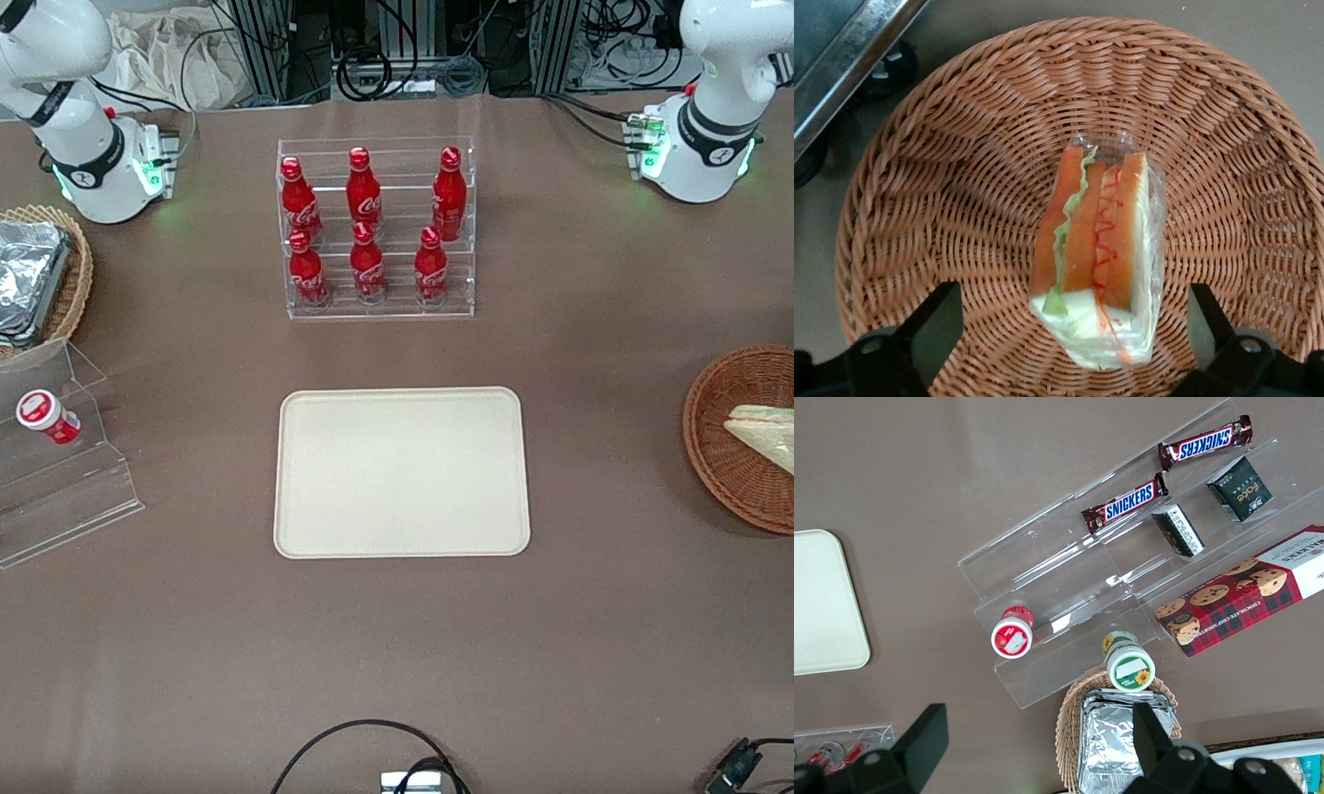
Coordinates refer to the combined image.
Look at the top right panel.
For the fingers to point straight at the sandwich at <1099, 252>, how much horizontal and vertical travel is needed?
0.9cm to the right / 1.8cm up
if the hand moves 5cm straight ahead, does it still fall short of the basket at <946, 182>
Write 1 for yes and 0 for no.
1
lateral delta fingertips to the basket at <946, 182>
9.1cm to the left
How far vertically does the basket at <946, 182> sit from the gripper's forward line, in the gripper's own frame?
2.8cm up
